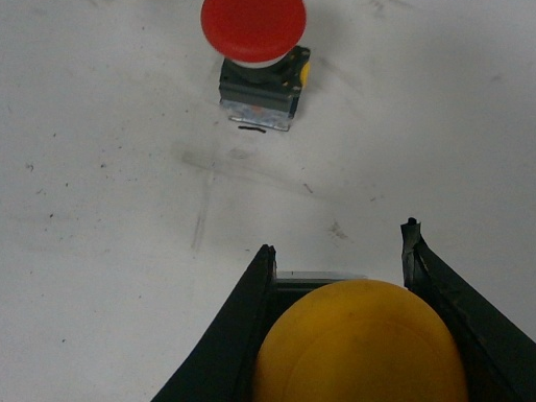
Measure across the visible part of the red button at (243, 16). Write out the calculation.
Physical size ~ 3.8 cm
Edge pixels: (201, 16), (306, 16)
Size in the image = 306 - 201 = 105 px
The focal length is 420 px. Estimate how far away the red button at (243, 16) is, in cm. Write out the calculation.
Depth = focal length * physical size / size in the image = 420 * 3.8 / 105 = 15.2 cm
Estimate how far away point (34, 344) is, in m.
0.183
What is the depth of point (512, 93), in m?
0.223
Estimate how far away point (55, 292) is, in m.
0.190
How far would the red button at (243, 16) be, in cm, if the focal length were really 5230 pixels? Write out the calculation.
Depth = focal length * physical size / size in the image = 5230 * 3.8 / 105 = 189.3 cm
